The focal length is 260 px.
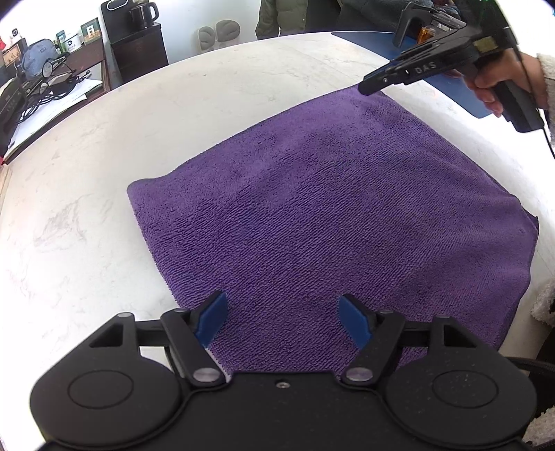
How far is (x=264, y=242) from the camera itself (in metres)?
0.178

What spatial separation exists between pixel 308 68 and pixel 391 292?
0.344 meters

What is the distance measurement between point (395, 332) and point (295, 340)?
0.078 meters

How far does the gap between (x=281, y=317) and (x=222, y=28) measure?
203.5cm

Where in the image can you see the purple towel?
[312, 221]

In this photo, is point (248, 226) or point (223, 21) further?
point (223, 21)

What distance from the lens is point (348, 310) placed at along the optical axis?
0.120m

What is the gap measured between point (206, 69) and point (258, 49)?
11.6 centimetres

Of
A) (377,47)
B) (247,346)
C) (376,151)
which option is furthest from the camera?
(377,47)

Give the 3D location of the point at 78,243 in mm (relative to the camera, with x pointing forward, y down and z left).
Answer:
(179, 7, 187)

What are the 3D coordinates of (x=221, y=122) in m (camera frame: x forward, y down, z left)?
(0.256, -0.123, 0.068)

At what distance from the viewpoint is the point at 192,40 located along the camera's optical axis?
136.0 cm

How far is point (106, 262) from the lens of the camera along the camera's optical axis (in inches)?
6.76

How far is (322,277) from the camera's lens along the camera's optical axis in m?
0.166

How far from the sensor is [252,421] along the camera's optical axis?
0.044 metres

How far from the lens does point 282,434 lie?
1.60 inches

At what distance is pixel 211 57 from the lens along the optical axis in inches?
14.41

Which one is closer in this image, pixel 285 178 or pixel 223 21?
pixel 285 178
